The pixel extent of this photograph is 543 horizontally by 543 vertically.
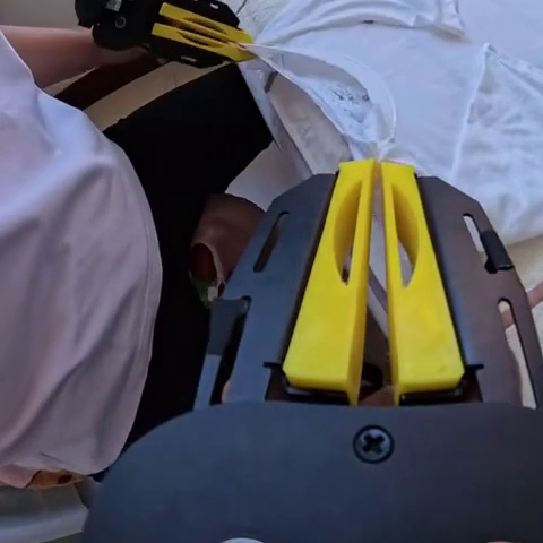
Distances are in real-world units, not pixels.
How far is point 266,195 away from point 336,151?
2.108 ft

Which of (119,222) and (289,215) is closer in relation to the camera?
(289,215)

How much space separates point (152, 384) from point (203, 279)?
0.578 feet

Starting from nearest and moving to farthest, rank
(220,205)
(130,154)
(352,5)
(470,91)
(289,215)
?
(289,215)
(470,91)
(352,5)
(130,154)
(220,205)

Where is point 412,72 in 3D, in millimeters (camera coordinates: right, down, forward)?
(126, -190, 242)

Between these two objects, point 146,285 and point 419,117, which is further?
point 146,285

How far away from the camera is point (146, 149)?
416 mm

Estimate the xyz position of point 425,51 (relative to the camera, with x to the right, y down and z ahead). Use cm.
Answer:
(14.5, -22.5, 24.4)

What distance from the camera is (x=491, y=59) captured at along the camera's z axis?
220mm

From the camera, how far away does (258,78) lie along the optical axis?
1.241ft

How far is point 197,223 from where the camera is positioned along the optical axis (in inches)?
18.66

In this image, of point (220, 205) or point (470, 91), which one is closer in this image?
point (470, 91)

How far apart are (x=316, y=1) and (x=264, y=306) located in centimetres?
40.6

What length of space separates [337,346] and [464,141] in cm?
23.6

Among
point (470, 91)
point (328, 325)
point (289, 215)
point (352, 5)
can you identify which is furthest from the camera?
point (352, 5)

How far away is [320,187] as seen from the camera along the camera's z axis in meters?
0.103

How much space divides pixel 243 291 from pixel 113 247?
25.7 centimetres

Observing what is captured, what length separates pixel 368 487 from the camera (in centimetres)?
4.6

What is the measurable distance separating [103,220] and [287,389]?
0.286 meters

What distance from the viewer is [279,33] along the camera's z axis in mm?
316

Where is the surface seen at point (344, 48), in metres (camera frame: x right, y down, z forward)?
(0.063, -0.233, 0.274)

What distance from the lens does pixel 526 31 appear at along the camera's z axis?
0.742 ft

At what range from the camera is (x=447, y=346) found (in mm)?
62
